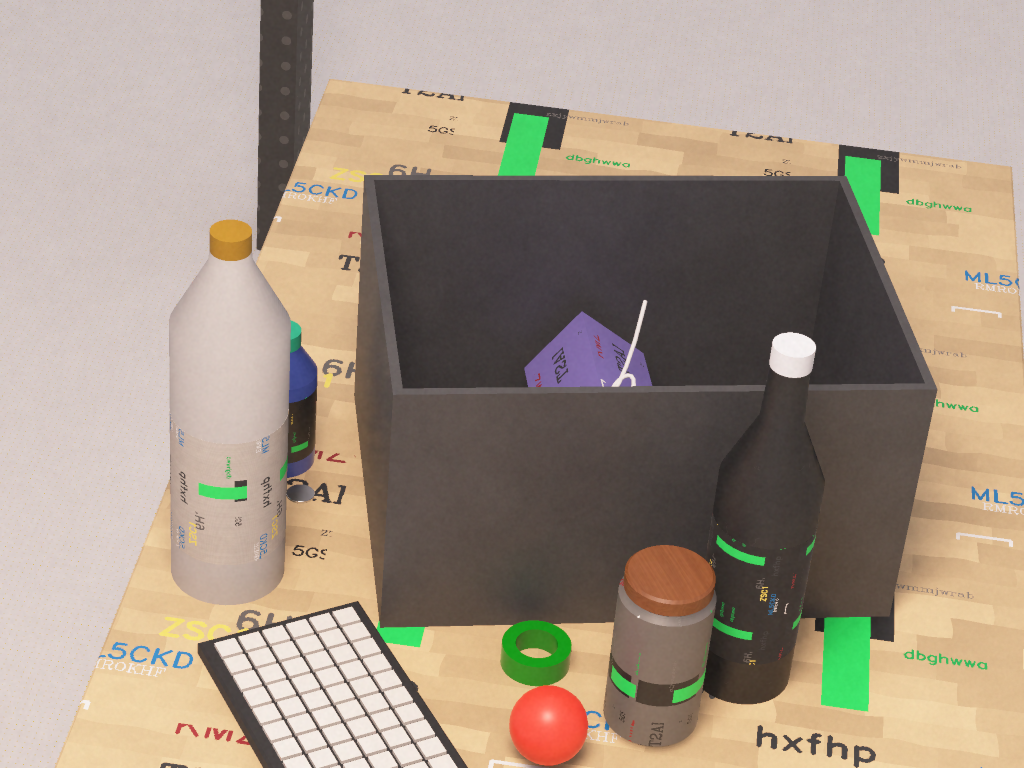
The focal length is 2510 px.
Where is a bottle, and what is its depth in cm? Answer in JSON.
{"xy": [229, 426], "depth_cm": 182.2}
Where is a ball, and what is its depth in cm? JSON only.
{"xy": [548, 725], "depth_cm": 177.1}
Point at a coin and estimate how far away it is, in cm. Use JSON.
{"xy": [300, 493], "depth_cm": 203.6}
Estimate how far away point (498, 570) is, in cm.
189.4
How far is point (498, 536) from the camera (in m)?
1.874
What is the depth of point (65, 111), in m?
4.272
